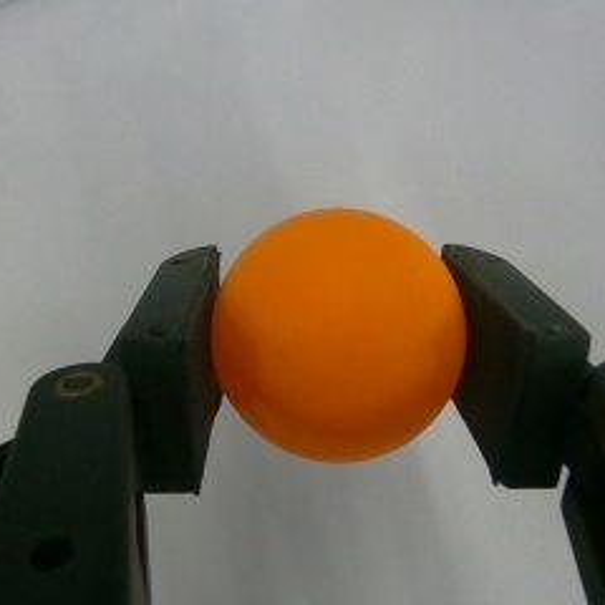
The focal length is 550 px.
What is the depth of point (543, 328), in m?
0.074
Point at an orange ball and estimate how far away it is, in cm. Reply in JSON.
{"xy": [339, 328], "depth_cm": 8.3}
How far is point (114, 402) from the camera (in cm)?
6.8
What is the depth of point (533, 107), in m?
0.176
